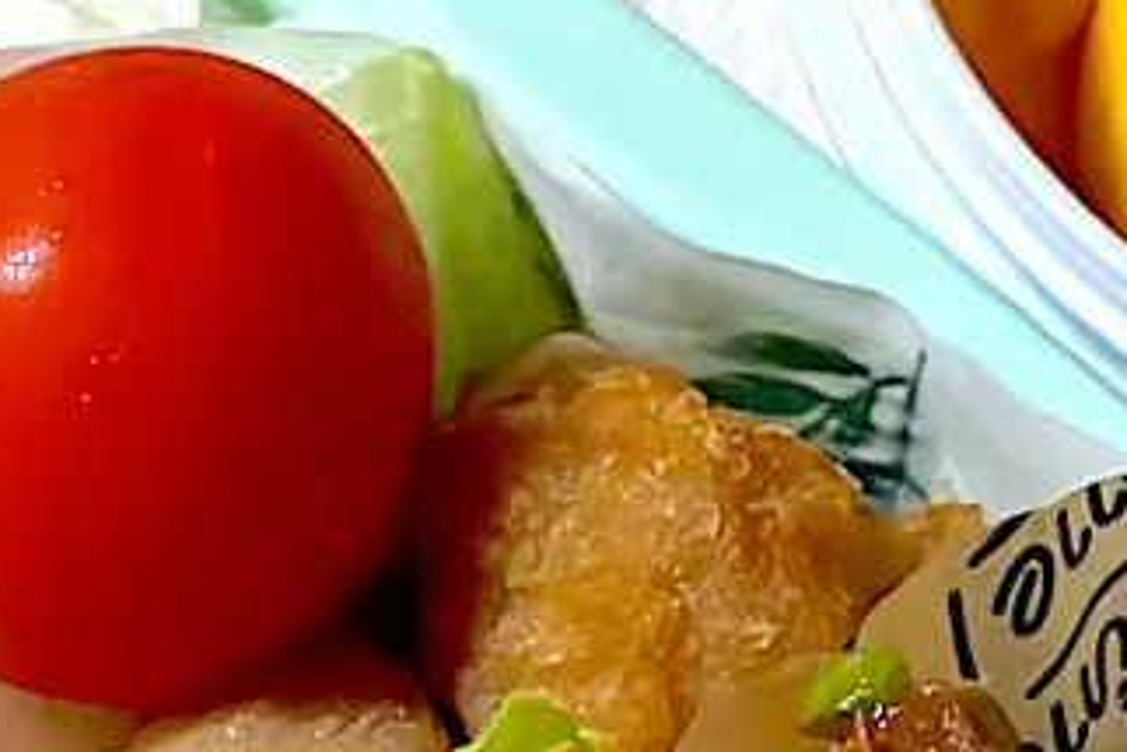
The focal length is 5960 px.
How far do you reckon the breaded nugget located at [628, 550] is from the red cherry tomato located at [127, 376]?
Options: 25 millimeters | 14 millimeters

25 millimeters

For this image, determine the depth of the red cherry tomato located at [127, 376].
Options: 472 millimeters | 276 millimeters | 808 millimeters | 161 millimeters

276 millimeters

Please report the distance between the lens and the breaded nugget located at [628, 550].
Options: 280 millimeters | 151 millimeters

280 millimeters

